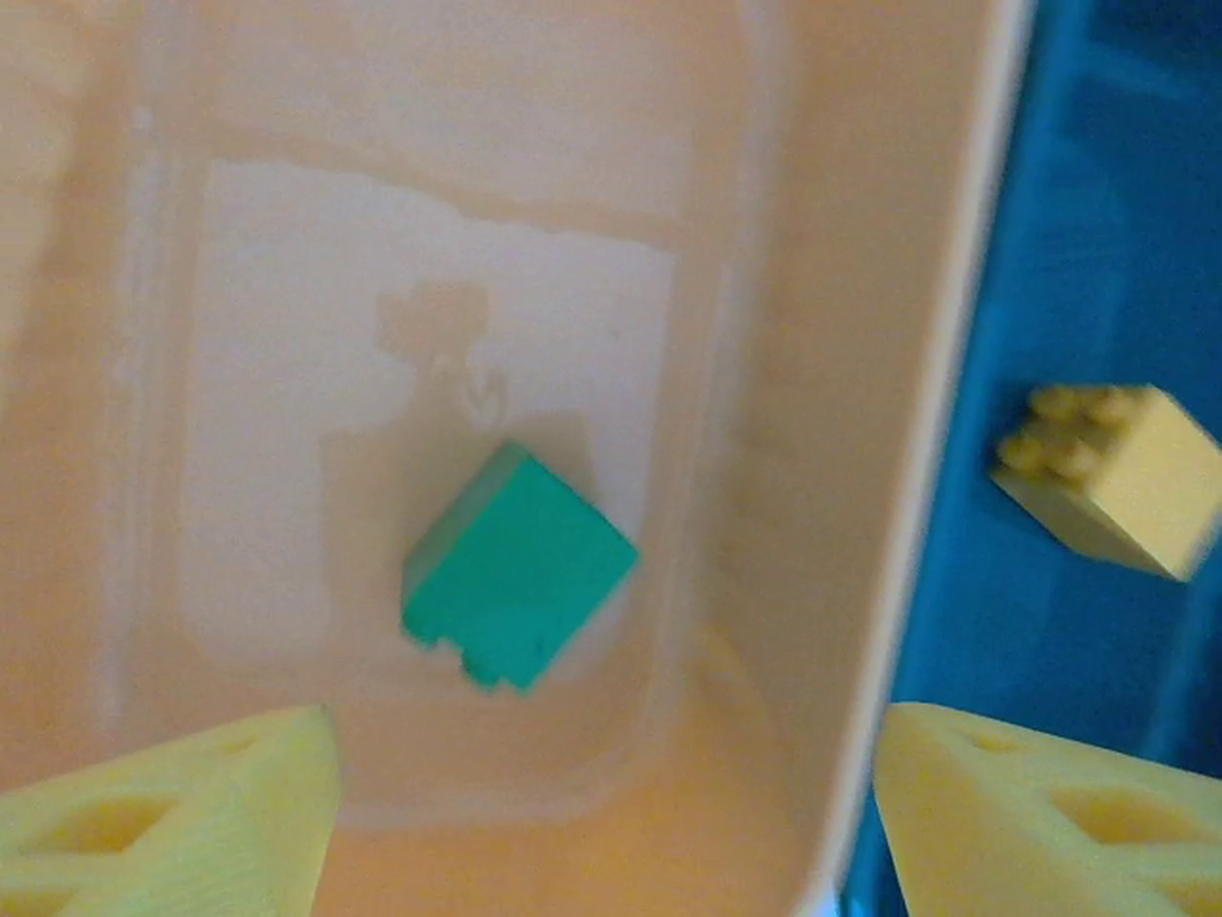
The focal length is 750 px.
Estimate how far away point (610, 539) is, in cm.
15.1
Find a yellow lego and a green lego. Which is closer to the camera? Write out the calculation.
Yellow lego: at (1117, 469), depth ≈ 17.5 cm
Green lego: at (516, 564), depth ≈ 14.7 cm
Depths: 14.7 < 17.5
Closer: green lego
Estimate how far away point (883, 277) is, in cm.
14.1
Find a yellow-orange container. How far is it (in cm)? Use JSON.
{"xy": [802, 574], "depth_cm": 15.5}
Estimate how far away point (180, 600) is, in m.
0.165
